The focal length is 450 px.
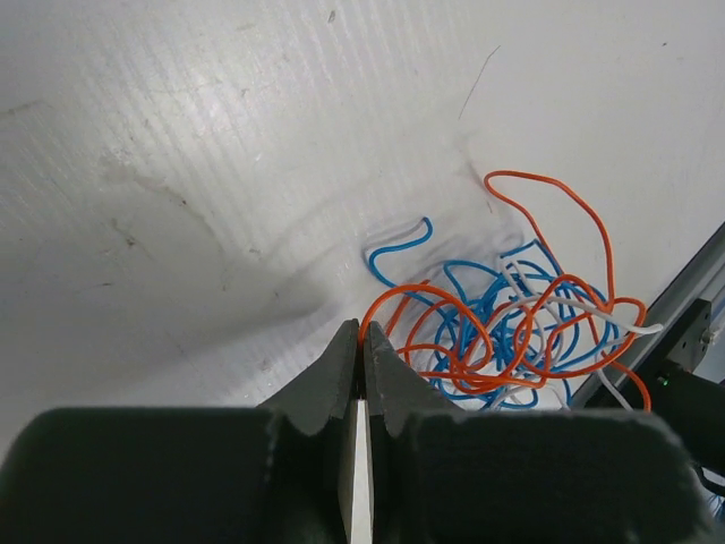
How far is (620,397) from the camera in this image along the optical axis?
0.328 meters

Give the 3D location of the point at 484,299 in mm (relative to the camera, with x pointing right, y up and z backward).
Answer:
(54, -9, -203)

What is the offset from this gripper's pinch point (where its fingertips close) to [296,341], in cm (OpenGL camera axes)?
(-2.2, -0.4, -0.3)

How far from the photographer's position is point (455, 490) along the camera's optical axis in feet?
0.097

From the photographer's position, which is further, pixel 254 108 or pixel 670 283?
pixel 670 283

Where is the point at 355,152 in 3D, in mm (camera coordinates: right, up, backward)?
(-3, 41, -145)

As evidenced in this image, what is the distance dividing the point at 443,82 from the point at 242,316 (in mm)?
107

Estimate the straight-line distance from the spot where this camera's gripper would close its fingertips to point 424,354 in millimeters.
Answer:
54

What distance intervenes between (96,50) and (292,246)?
0.070 meters

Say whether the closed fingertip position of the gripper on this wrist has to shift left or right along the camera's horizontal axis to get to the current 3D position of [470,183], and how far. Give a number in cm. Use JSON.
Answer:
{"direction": "right", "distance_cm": 4.4}

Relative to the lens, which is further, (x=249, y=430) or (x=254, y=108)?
(x=254, y=108)

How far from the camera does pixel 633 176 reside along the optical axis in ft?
0.857

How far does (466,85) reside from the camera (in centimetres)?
16.5

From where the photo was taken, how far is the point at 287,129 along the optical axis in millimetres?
130

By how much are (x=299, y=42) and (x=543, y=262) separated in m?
0.162

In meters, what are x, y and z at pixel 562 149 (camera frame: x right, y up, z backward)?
(0.094, 0.062, -0.211)

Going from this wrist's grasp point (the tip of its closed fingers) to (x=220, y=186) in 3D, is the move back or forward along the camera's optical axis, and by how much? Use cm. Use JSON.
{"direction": "back", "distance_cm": 2.7}

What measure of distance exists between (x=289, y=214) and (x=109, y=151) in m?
0.051

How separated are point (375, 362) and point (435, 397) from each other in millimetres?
24

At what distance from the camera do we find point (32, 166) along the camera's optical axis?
0.098 m

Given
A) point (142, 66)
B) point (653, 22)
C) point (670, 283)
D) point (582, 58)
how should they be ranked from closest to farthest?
point (142, 66) → point (582, 58) → point (653, 22) → point (670, 283)

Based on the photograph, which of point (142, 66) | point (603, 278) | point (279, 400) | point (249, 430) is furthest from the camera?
point (603, 278)

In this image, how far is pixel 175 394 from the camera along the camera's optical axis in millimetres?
132

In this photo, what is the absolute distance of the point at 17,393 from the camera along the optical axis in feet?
0.355

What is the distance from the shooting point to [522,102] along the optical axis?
0.186 m

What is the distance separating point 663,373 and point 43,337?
1.322 ft

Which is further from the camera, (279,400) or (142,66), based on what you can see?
(142,66)
